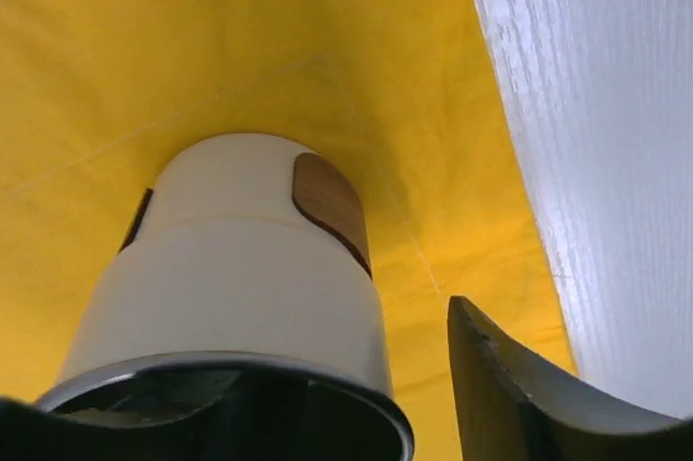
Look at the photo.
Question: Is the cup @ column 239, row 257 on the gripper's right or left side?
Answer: Should be left.

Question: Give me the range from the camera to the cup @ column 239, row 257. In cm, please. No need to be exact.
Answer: 10 cm.

